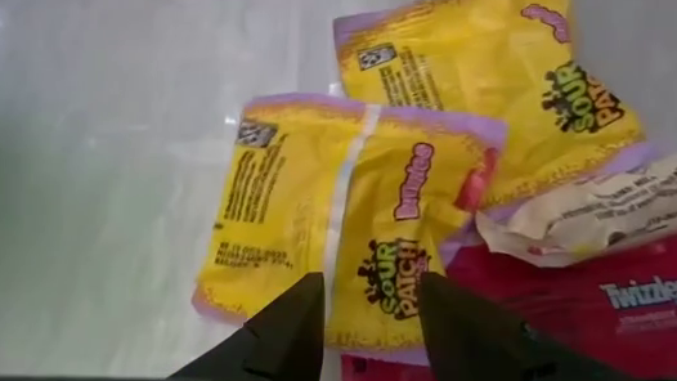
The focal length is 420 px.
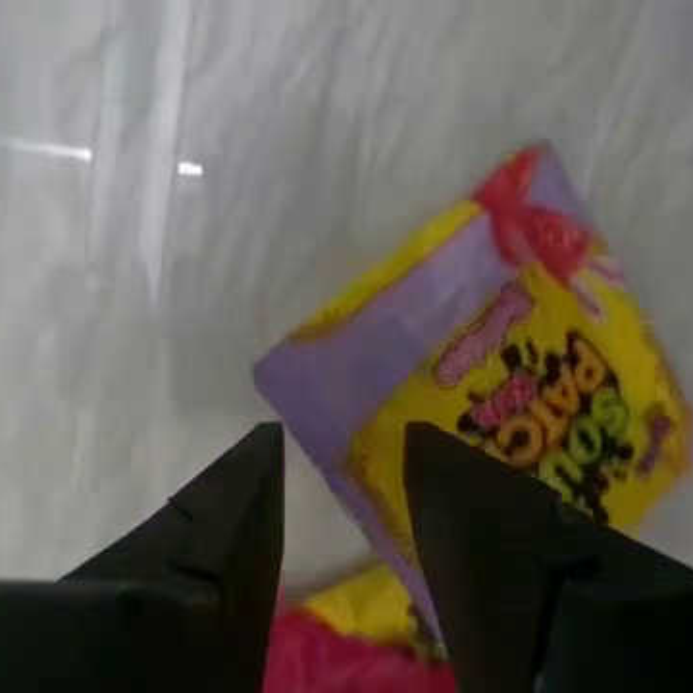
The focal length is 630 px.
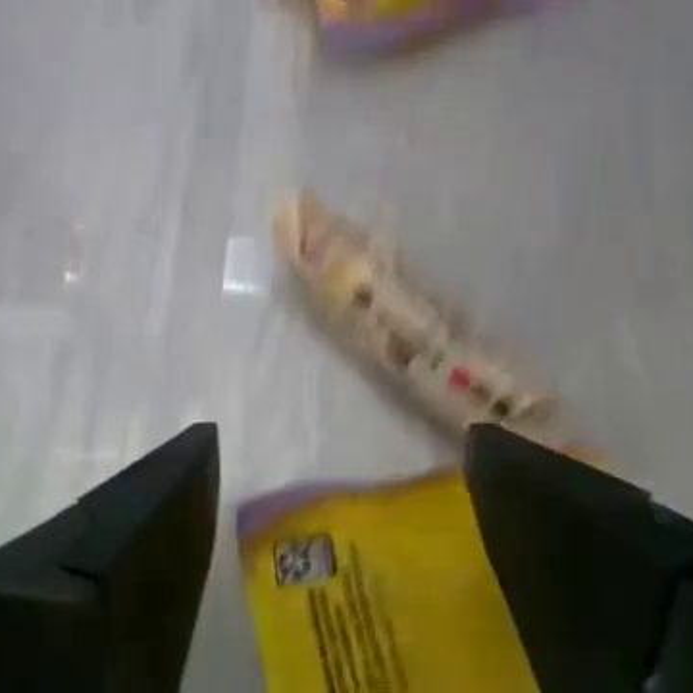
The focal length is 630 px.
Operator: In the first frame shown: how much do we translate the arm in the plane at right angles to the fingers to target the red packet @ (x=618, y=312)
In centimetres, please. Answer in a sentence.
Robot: Aiming the tool tip at the red packet @ (x=618, y=312) without moving forward requires 6.3 cm right and 0.3 cm down.
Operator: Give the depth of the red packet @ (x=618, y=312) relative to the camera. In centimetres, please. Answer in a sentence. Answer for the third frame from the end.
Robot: The camera is separated from the red packet @ (x=618, y=312) by 10.8 cm.
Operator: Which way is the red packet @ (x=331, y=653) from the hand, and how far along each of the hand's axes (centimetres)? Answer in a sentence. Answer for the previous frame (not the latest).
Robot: Reaching the red packet @ (x=331, y=653) means the fingers travel 0.1 cm left, 5.2 cm down and 0.8 cm forward.
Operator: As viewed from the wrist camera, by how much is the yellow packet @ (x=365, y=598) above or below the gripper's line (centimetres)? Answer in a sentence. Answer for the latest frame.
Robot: Looking through the wrist camera, the vertical separation between the gripper's forward line and the yellow packet @ (x=365, y=598) is 3.2 cm down.
